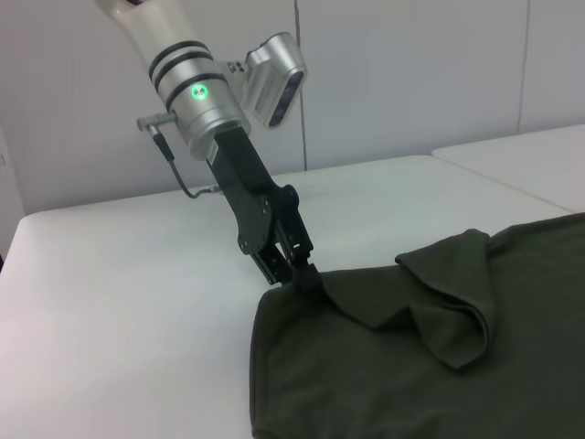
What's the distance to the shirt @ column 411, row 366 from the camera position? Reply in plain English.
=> Approximately 36.7 cm.
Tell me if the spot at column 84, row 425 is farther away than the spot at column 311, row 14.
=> no
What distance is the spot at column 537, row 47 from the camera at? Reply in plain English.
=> I'd say 90.6 cm.
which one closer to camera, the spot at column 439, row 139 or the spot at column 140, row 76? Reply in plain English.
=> The spot at column 140, row 76 is closer.
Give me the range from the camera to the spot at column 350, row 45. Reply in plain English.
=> I'd estimate 81.2 cm.
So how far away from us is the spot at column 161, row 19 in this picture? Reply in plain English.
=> Approximately 47.0 cm.
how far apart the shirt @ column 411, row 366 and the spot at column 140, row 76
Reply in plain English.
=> Roughly 54.9 cm in a straight line.
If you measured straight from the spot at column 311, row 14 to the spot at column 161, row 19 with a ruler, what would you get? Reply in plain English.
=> Looks like 35.7 cm.
